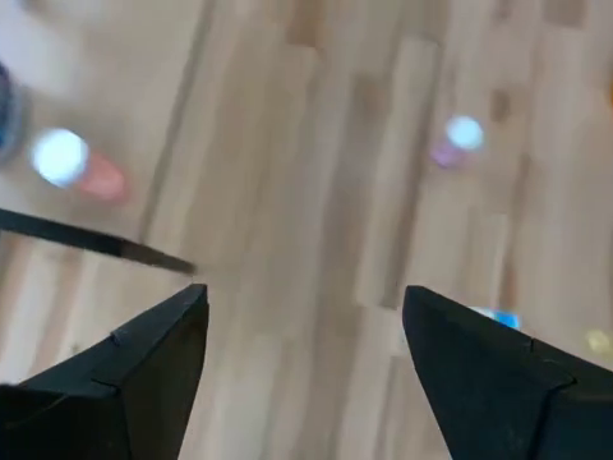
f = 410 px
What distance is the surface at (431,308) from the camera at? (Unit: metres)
0.093 m

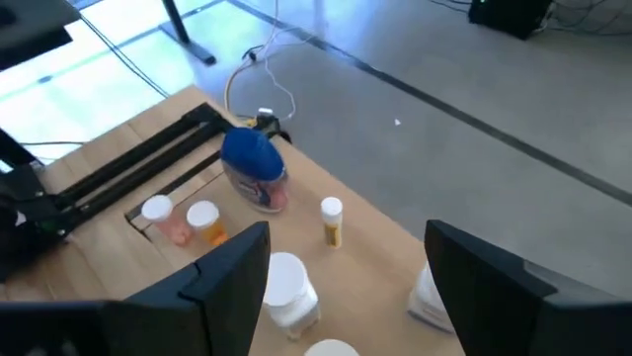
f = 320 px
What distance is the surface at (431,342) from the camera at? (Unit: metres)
0.271 m

